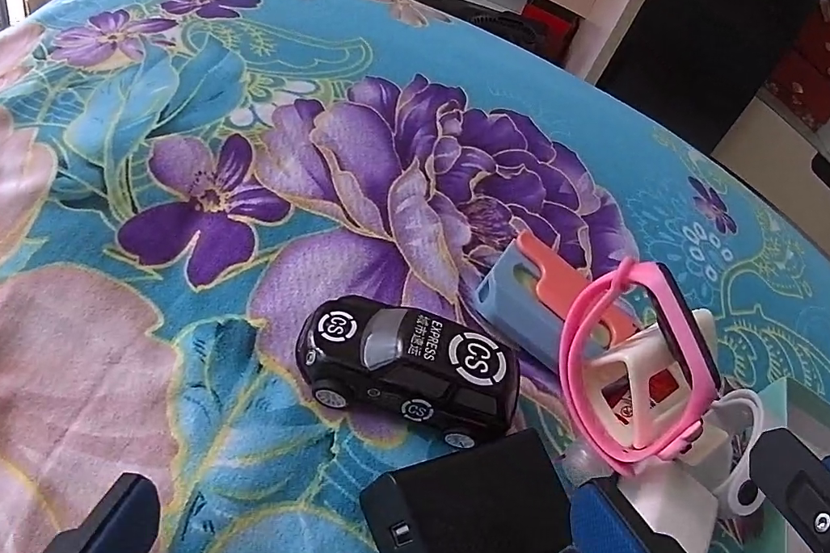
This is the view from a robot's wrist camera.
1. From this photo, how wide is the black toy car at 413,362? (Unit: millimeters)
~32 mm.
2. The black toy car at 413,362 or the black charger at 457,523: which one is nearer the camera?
The black charger.
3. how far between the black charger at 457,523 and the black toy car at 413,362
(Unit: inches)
~1.9 in.
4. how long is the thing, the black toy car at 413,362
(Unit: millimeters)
~70 mm.
